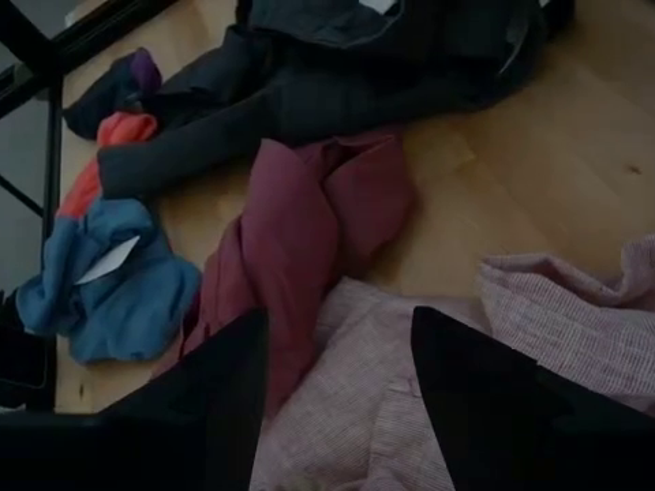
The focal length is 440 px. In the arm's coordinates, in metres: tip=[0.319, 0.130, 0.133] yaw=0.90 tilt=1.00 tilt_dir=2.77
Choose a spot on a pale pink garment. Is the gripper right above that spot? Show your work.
Pale pink garment: at (631, 333)
Going straight down, the gripper lands at: (435, 425)
Error right in the image ~ 0.076 m
Error up in the image ~ 0.012 m
Image right, in the arm's axes = (cos(yaw), sin(yaw)) = (cos(0.90), sin(0.90)) = (0.622, 0.783)
Image up, in the arm's axes = (-sin(yaw), cos(yaw)) = (-0.783, 0.622)
Move = error right * image right + error up * image up = 0.076 * (0.622, 0.783) + 0.012 * (-0.783, 0.622) = (0.038, 0.067) m
Goal = tip + move = (0.319, 0.130) + (0.038, 0.067) = (0.357, 0.197) m
Distance to move = sqrt(0.038**2 + 0.067**2) = 0.077 m
Lined up (within 0.02 m)? 0.077 >= 0.02, so no
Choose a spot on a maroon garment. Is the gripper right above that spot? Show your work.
Maroon garment: at (330, 188)
Going straight down, the gripper lands at: (435, 425)
Error right in the image ~ -0.033 m
Error up in the image ~ 0.128 m
Image right, in the arm's axes = (cos(yaw), sin(yaw)) = (cos(0.90), sin(0.90)) = (0.622, 0.783)
Image up, in the arm's axes = (-sin(yaw), cos(yaw)) = (-0.783, 0.622)
Move = error right * image right + error up * image up = -0.033 * (0.622, 0.783) + 0.128 * (-0.783, 0.622) = (-0.121, 0.054) m
Goal = tip + move = (0.319, 0.130) + (-0.121, 0.054) = (0.198, 0.184) m
Distance to move = sqrt((-0.121)**2 + 0.054**2) = 0.133 m
Lined up (within 0.02 m)? 0.133 >= 0.02, so no
